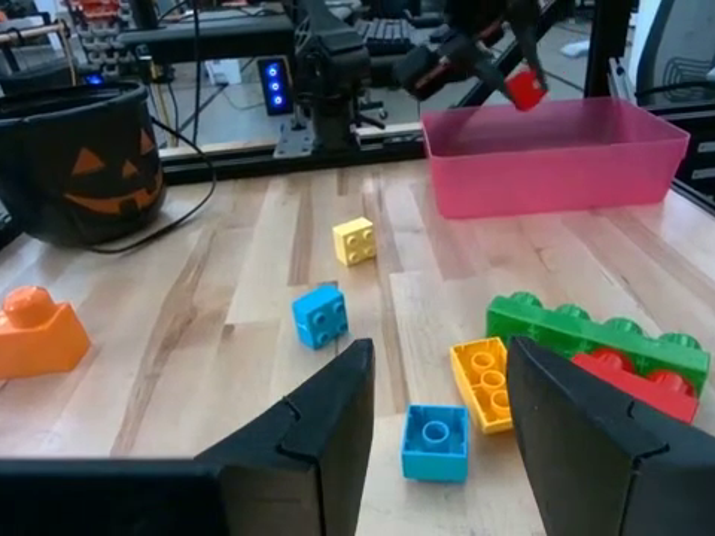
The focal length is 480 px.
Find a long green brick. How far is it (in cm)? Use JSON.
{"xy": [563, 328], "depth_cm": 28.6}
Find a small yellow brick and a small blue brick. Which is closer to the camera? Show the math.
Small yellow brick: at (355, 240), depth ≈ 42.1 cm
Small blue brick: at (434, 448), depth ≈ 23.2 cm
Depths: 23.2 < 42.1
Closer to the camera: small blue brick
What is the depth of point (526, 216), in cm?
48.4
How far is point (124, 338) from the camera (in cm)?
35.8
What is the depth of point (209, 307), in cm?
38.5
